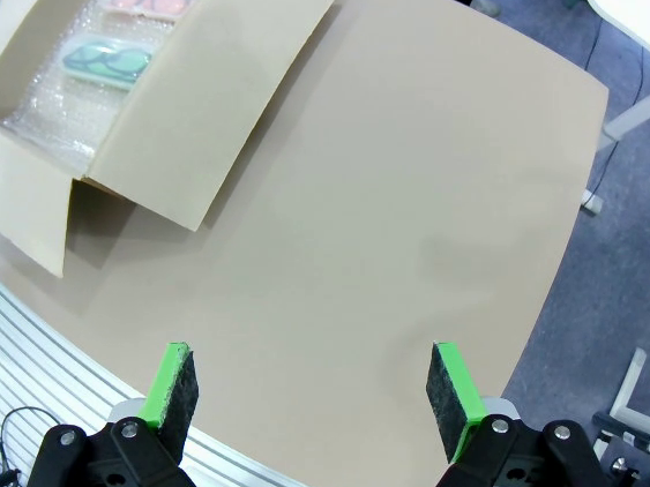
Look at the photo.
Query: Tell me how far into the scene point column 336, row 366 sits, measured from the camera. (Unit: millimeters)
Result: Approximately 419 millimeters.
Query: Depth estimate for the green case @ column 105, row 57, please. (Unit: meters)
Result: About 0.47 meters from the camera.
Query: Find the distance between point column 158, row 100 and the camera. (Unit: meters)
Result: The depth is 0.37 meters.
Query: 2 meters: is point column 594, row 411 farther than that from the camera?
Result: No
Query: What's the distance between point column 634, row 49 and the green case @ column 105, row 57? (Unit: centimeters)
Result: Close to 196 centimeters.
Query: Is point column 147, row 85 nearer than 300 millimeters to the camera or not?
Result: No
